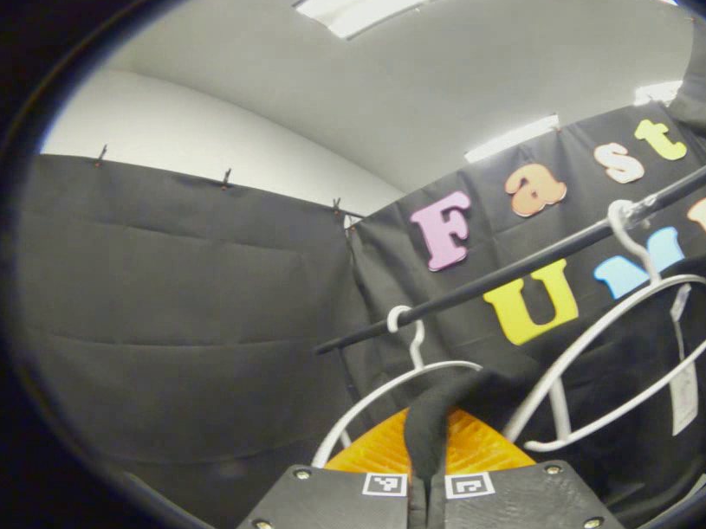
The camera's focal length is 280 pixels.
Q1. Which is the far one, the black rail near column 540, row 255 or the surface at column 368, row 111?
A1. The surface at column 368, row 111, by depth.

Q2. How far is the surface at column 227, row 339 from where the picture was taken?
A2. The camera is 77.8 centimetres from the surface at column 227, row 339.

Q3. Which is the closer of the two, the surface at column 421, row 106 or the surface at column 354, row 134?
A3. The surface at column 421, row 106, by the look of it.

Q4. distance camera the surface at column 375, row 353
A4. It's roughly 111.3 centimetres from the lens.

